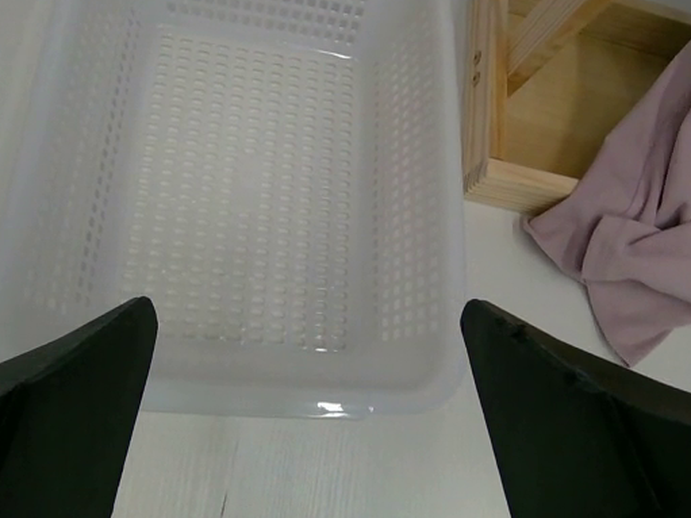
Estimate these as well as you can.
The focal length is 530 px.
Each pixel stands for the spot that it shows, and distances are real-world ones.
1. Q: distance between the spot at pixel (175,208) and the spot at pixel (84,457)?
31.4 centimeters
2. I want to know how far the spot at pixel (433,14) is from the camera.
38.9 centimeters
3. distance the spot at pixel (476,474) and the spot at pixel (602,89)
39.8 centimeters
